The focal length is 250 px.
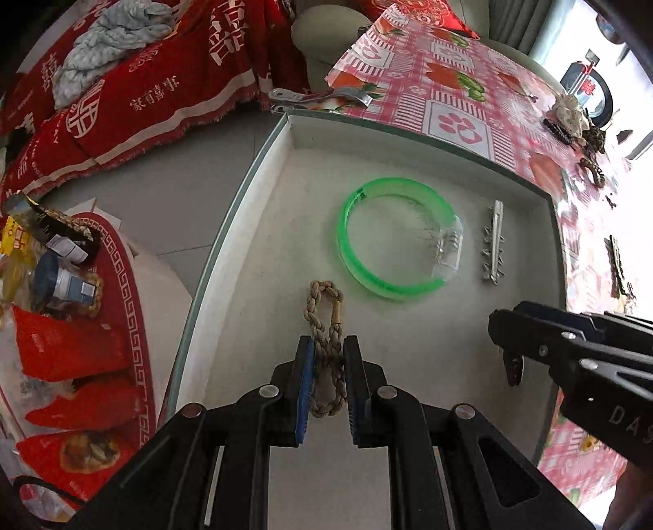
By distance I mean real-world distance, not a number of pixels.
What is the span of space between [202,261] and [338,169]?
0.69 metres

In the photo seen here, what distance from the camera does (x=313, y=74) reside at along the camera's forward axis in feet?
1.66

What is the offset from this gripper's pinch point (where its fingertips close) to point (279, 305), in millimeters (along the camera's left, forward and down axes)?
(27, 5, -20)

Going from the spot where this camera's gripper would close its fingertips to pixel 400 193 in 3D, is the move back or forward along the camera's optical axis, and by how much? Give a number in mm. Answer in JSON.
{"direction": "forward", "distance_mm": 22}

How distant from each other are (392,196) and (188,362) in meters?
0.15

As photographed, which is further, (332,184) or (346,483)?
(332,184)

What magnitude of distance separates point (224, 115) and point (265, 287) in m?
0.92

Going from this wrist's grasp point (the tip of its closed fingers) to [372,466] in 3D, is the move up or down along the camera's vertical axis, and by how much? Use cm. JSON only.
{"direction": "down", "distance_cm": 7.1}

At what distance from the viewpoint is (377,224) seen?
149mm

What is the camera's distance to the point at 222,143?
2.721 feet

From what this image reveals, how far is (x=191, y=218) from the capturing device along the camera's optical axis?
29.62 inches

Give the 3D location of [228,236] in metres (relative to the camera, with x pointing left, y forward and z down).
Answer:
(0.051, 0.119, -0.021)

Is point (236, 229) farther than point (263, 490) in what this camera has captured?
Yes

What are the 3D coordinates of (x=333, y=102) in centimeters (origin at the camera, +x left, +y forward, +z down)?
(-0.4, 19.3, -16.4)

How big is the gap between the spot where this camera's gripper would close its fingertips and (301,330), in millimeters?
16

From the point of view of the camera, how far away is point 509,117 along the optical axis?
20.3 cm

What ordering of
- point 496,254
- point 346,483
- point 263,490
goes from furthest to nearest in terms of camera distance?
1. point 496,254
2. point 346,483
3. point 263,490

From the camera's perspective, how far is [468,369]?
0.13 metres

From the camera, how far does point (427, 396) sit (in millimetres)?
122

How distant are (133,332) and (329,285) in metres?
0.39

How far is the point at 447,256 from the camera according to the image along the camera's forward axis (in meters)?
0.14

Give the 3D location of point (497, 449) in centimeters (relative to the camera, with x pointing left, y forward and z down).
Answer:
(-4.7, 4.7, 4.8)

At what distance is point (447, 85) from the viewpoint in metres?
0.21

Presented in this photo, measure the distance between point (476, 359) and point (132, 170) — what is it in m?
1.31

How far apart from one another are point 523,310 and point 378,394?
0.334 feet

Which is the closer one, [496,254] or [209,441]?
[209,441]

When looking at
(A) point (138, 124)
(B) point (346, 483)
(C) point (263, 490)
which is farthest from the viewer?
(A) point (138, 124)
